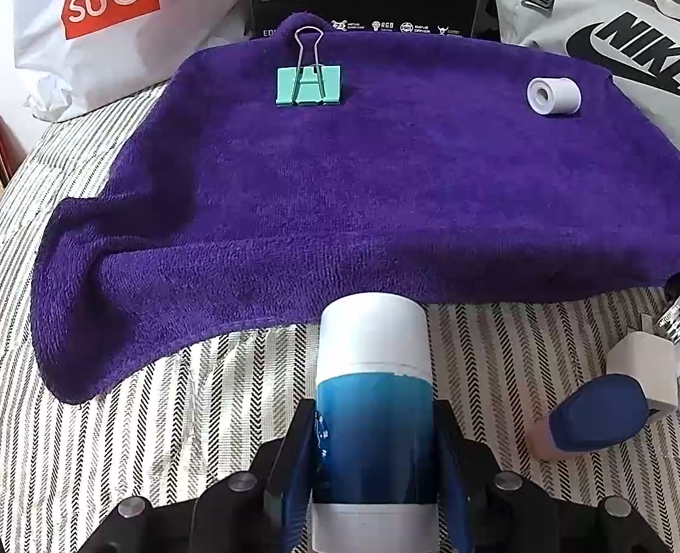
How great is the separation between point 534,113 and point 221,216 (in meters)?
0.22

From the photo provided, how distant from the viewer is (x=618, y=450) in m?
0.10

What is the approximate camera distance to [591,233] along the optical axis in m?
0.12

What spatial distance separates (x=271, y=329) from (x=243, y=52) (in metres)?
0.21

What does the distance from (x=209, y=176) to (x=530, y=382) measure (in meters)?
0.18

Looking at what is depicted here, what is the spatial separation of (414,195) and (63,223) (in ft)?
0.51

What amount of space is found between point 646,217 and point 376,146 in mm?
170

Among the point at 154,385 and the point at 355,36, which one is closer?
the point at 154,385

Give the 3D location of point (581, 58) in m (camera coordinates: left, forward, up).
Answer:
(-0.204, 0.238, 0.200)

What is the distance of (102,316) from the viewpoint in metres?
0.12

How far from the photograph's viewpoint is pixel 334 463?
0.09 meters

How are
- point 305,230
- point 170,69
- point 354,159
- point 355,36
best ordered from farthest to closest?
1. point 170,69
2. point 355,36
3. point 354,159
4. point 305,230

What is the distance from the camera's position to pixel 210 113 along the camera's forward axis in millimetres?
221

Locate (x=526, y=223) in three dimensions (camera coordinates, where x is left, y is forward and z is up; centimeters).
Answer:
(-9.0, 16.5, 2.7)

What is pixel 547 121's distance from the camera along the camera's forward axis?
0.730 ft

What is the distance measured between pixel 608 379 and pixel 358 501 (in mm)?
83

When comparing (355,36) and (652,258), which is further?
(355,36)

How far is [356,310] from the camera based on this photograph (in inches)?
4.27

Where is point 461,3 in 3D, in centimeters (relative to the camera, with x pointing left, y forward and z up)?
(-10.6, 27.2, 26.3)

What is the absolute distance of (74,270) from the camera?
111 millimetres

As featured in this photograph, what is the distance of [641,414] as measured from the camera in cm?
8.3

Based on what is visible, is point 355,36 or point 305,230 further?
point 355,36

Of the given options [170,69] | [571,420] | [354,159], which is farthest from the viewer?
[170,69]
